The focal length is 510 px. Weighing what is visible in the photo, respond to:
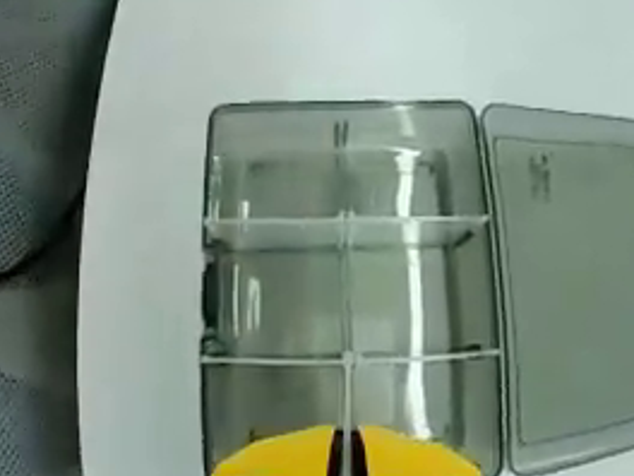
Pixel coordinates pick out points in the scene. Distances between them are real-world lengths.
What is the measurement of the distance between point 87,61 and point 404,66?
19.7 centimetres

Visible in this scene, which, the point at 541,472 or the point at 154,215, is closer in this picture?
the point at 541,472

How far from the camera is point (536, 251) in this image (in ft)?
0.688

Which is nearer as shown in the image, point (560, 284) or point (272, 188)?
point (560, 284)

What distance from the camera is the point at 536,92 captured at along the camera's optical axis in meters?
0.259

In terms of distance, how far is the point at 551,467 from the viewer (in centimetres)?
17.9

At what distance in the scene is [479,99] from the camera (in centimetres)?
25.9

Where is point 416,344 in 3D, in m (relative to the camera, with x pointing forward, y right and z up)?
(0.231, 0.046, -0.050)

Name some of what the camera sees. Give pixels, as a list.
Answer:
- thin clear divider (349,400)
- clear plastic box (349,256)

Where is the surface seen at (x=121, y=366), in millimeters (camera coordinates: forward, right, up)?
(233, -96, -64)

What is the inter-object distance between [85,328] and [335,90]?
0.592 ft

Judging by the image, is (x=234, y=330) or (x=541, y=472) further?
(x=234, y=330)

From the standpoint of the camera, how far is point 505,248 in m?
0.202

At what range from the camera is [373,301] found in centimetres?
23.6

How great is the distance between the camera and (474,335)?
0.705ft

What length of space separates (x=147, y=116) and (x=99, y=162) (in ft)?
0.120

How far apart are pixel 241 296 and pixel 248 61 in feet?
0.421

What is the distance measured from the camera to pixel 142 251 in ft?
0.804
